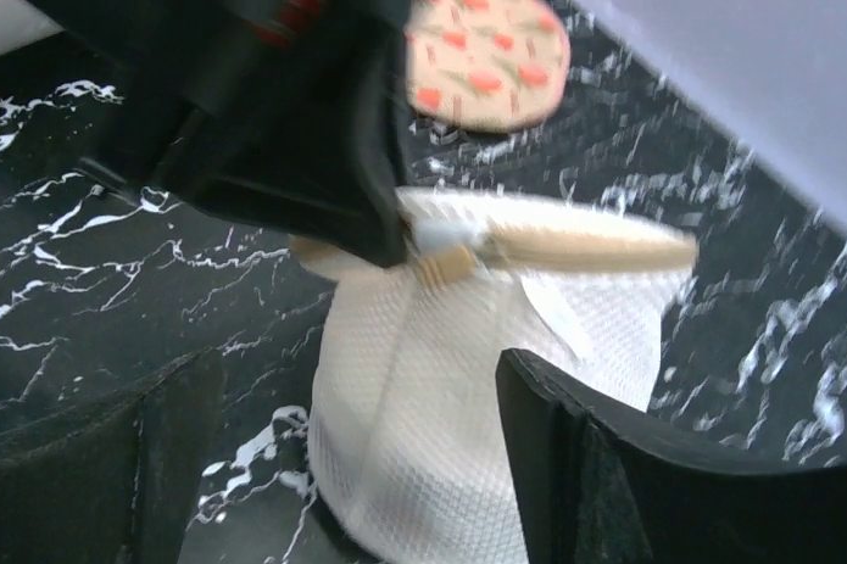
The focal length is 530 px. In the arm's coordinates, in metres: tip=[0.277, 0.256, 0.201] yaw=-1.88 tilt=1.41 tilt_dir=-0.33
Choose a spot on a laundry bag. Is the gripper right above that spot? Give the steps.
Laundry bag: pixel (550, 277)
Going straight down, the gripper lands at: (335, 458)
Gap right in the picture ~ 0.056 m
Gap up in the picture ~ 0.023 m
Picture right, in the arm's axes = (cos(yaw), sin(yaw)) = (cos(-1.88), sin(-1.88)) = (-0.304, -0.953)
Picture up, in the arm's axes = (-sin(yaw), cos(yaw)) = (0.953, -0.304)
Move = gap right * picture right + gap up * picture up = 0.056 * (-0.304, -0.953) + 0.023 * (0.953, -0.304) = (0.005, -0.060) m
Target = tip + move = (0.277, 0.256) + (0.005, -0.060) = (0.282, 0.196) m
Distance to move = sqrt(0.005**2 + (-0.060)**2) = 0.060 m
Lined up (within 0.02 m)? 0.060 >= 0.02, so no
